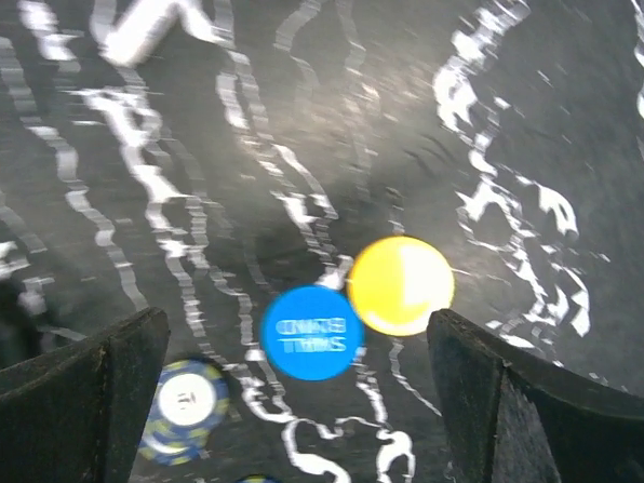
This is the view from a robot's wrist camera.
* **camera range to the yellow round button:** 0.23 m.
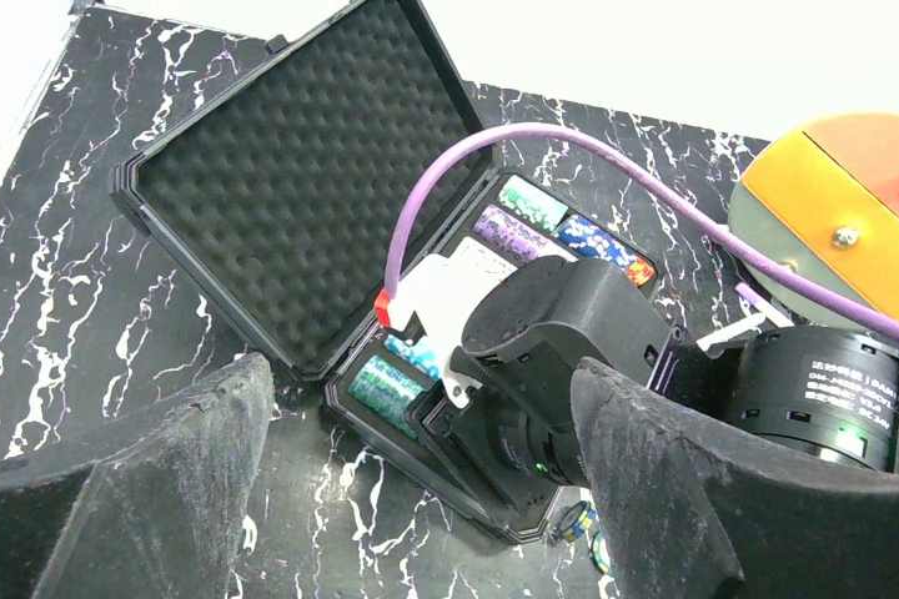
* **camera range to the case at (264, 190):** 0.43 m.
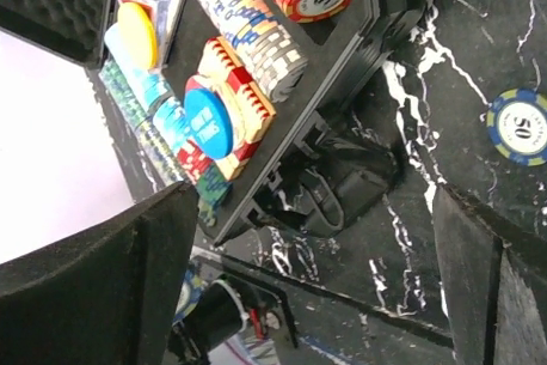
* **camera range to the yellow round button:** 0.37 m.
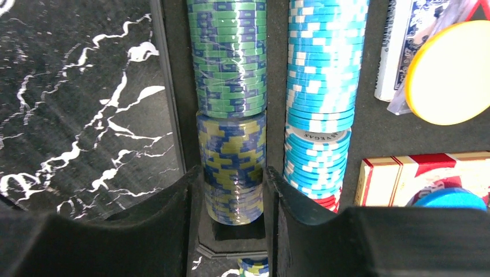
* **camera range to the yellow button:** 0.12 m.
